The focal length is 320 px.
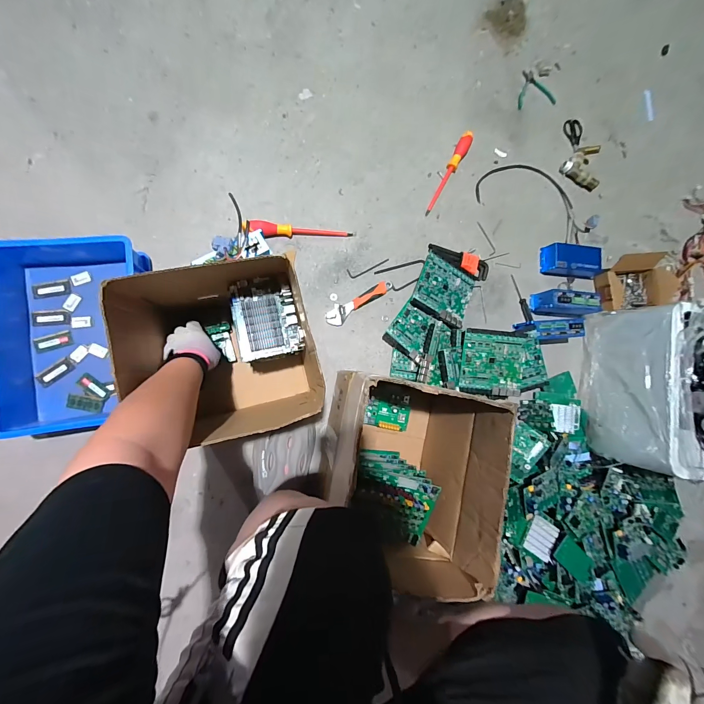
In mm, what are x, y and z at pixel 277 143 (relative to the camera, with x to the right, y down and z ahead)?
(-178, -502, 772)

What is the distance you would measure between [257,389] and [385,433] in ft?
1.062

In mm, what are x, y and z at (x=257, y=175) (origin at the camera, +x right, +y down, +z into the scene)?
(-222, -420, 762)

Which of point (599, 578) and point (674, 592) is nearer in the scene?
point (599, 578)

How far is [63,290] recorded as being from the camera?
0.683m

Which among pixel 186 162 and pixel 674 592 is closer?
pixel 186 162

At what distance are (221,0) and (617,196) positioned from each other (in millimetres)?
1143

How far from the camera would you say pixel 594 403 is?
0.858m

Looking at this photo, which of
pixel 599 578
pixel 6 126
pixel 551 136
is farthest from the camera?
pixel 551 136

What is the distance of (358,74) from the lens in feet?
2.670

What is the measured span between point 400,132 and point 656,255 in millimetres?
735

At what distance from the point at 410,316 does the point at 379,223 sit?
251 mm

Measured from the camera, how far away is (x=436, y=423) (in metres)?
0.798

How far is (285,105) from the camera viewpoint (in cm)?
77.9

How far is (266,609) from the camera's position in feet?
0.800

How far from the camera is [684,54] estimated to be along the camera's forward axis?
938mm

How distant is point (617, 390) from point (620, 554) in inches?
15.50

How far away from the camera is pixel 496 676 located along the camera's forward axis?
0.390 meters

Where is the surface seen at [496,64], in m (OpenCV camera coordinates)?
(0.390, -0.780, 0.865)

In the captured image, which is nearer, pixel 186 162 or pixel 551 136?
pixel 186 162

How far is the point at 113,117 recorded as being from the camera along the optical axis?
2.338 ft

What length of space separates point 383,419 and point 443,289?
1.158ft

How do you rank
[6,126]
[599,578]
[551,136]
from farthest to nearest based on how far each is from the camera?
[551,136] → [599,578] → [6,126]
